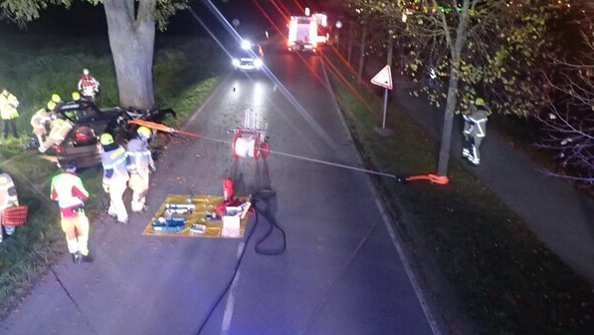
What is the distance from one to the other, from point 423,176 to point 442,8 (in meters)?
3.52

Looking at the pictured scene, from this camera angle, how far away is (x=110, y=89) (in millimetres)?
21972

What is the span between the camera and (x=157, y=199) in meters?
11.3

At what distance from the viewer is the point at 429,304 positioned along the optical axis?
7.81 meters

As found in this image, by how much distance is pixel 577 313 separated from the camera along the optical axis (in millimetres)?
7580

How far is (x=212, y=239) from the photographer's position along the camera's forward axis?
9510 mm

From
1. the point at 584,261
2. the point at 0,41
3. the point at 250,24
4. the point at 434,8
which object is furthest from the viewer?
the point at 250,24

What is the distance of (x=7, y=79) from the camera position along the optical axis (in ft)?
66.1

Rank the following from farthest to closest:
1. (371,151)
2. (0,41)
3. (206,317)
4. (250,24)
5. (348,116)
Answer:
(250,24) > (0,41) > (348,116) > (371,151) > (206,317)

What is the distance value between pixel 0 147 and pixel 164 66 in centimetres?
1481

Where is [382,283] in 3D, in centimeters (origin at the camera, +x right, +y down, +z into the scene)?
(119, 162, 829)

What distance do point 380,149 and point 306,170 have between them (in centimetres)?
290

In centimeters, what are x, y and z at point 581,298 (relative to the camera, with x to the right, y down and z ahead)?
(375, 173, 797)

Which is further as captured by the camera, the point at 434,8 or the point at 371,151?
the point at 371,151

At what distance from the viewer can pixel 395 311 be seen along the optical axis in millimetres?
7560

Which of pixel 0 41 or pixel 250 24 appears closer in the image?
pixel 0 41

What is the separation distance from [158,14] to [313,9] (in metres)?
41.7

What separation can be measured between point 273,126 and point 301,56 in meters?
24.0

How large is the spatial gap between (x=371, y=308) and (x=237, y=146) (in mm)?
5327

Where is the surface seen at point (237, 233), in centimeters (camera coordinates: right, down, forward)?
(-99, 110, 971)

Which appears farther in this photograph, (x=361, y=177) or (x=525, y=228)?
(x=361, y=177)

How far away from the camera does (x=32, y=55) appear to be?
23.3 m

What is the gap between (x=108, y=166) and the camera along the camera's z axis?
9.45 meters
